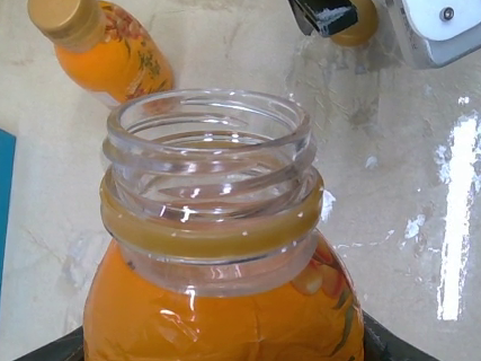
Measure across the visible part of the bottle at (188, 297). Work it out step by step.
True span ≈ 5.4 cm
Edge pixels: (89, 297), (355, 297)
Span in pixels = 355 - 89 = 266 px
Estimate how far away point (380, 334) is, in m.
0.110
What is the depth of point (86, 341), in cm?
8.7
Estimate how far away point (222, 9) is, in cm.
37.9
